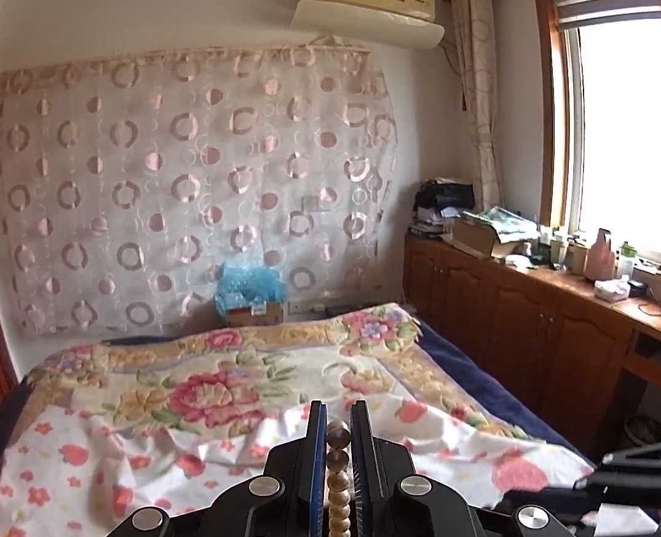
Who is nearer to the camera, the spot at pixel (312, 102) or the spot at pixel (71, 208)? spot at pixel (71, 208)
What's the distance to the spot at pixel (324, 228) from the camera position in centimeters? 214
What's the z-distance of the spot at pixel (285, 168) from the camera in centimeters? 200
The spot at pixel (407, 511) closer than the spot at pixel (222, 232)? Yes.
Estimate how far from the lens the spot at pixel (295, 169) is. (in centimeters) 202
